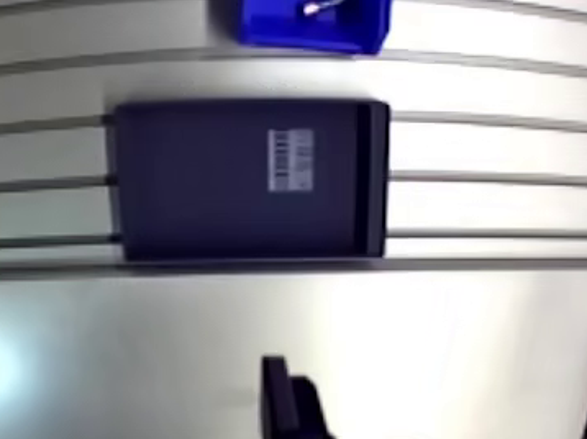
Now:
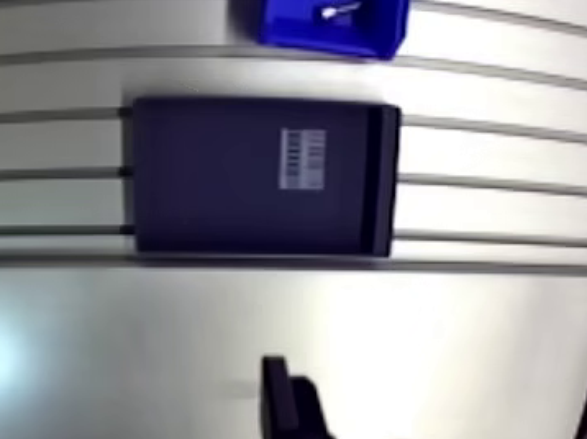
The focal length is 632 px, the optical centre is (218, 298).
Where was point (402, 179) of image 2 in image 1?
[394, 176]
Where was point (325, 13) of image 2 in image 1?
[307, 10]
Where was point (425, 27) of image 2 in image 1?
[411, 18]
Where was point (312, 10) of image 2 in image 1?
[294, 7]
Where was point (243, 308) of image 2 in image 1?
[238, 314]
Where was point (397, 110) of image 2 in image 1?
[386, 106]
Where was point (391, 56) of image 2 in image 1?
[376, 50]
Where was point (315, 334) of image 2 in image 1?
[314, 338]
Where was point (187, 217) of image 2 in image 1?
[176, 223]
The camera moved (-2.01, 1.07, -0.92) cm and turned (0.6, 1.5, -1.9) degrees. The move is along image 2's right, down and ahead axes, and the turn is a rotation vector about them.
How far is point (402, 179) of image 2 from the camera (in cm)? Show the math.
Match in image 1: (394, 176)
Lens distortion: too large to triangulate
Depth by eye ≈ 51.7 cm
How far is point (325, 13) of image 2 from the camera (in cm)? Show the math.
Match in image 1: (307, 10)
Lens distortion: too large to triangulate
Depth by eye ≈ 45.4 cm
